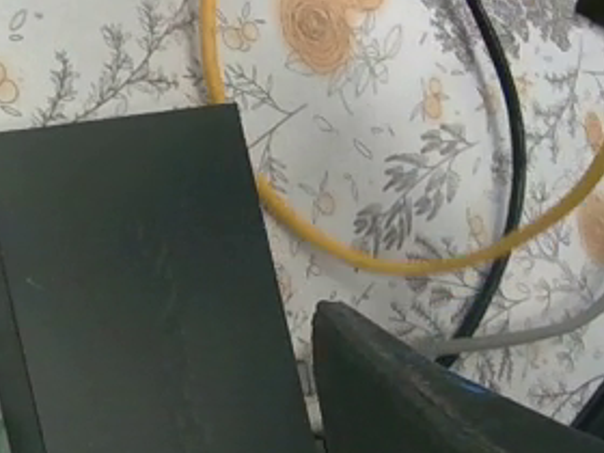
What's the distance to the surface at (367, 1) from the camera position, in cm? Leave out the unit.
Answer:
38.8
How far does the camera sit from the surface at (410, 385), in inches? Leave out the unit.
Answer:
4.2
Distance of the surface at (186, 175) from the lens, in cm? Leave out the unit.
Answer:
27.3
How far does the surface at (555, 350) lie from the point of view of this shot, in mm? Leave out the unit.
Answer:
452
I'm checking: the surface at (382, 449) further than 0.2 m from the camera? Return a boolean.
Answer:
false
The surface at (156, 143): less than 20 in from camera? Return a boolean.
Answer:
true
